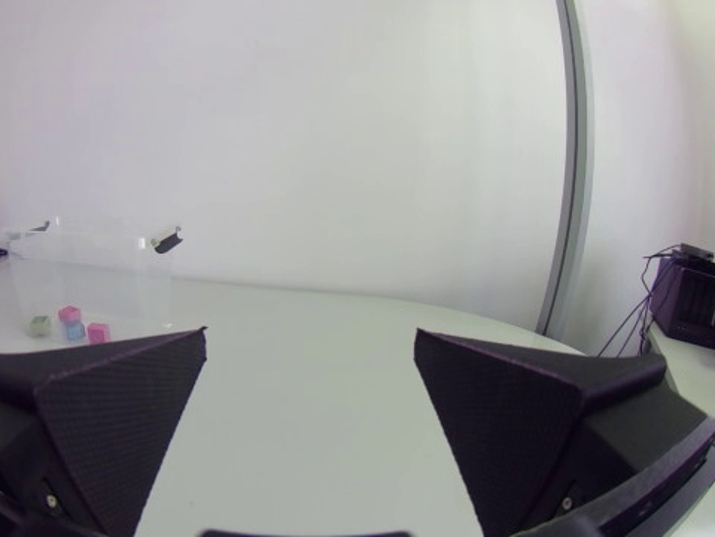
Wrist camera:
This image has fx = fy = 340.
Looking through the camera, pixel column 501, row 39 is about 73 cm away.
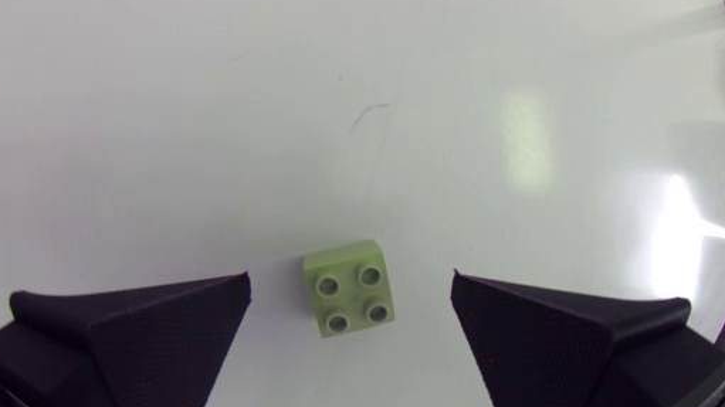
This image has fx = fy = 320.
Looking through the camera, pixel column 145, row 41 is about 11 cm away.
